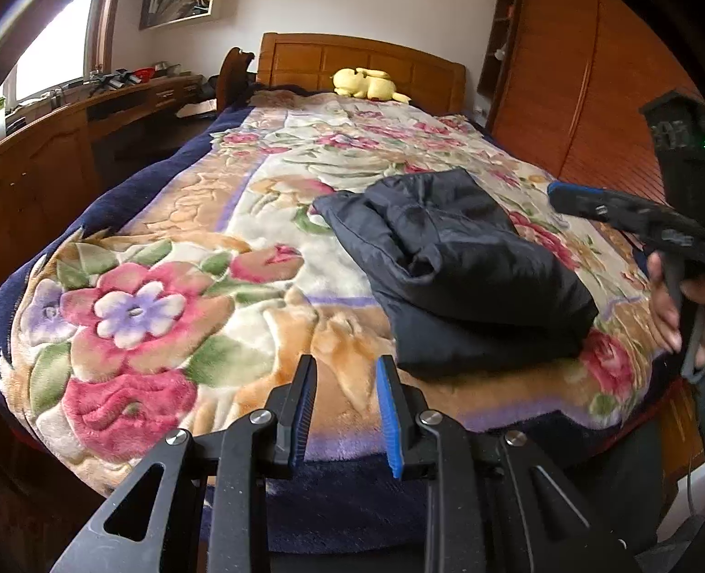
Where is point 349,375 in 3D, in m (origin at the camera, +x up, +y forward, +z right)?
(-0.060, 0.186, -0.002)

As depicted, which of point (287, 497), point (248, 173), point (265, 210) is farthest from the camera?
point (248, 173)

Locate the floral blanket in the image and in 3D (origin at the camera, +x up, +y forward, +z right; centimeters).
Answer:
(170, 273), at (1.6, 25.6, -19.2)

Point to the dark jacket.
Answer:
[458,273]

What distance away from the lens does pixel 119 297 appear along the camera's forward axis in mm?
213

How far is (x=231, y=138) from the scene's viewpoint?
707mm

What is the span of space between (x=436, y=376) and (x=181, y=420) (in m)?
0.18

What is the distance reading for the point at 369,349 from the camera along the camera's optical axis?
0.686 feet

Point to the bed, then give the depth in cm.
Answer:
(335, 483), 13.5 cm

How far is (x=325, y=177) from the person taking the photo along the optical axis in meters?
0.51

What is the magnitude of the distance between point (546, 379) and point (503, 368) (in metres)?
0.06

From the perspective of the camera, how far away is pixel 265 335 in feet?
0.70

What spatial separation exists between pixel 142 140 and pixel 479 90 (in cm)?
224.8

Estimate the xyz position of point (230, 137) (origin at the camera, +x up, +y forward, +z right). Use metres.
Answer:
(0.457, 0.716, -0.365)

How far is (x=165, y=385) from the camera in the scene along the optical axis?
160mm

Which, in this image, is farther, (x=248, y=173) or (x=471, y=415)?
(x=248, y=173)

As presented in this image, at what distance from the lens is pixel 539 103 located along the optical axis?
3.404 ft

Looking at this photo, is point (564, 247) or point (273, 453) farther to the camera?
point (564, 247)

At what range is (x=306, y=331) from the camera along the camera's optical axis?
22.0cm

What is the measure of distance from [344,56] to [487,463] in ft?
6.74

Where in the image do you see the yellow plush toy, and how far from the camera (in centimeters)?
(367, 84), 134.8 centimeters
